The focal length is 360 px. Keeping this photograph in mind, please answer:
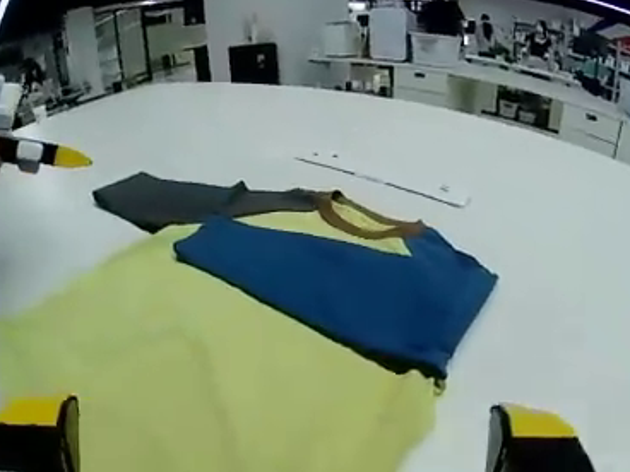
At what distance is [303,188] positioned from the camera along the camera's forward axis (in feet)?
1.635

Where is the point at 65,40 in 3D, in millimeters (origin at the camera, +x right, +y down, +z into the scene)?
(-4043, -3339, 4299)

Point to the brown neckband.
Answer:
[370, 218]

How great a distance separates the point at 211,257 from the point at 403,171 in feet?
1.137

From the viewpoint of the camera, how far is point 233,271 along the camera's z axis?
0.341 metres

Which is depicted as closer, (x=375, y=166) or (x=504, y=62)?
(x=375, y=166)

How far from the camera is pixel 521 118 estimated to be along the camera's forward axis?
12.981ft

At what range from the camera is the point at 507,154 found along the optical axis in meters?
0.662

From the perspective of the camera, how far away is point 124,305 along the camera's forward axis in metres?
0.300

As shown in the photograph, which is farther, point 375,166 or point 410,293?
point 375,166

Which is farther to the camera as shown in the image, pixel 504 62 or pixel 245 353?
pixel 504 62

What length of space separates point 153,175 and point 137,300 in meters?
0.333

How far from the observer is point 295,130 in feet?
2.504

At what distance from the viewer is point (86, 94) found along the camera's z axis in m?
4.856

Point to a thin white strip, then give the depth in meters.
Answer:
(382, 178), 0.537 meters

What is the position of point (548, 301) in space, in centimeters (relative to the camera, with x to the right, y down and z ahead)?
(23.5, 6.4, 30.3)

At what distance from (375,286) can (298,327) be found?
83 mm

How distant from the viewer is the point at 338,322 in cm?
28.7

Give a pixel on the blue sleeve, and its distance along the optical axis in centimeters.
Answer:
(344, 286), 32.4 centimeters

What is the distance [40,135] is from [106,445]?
4.282 ft
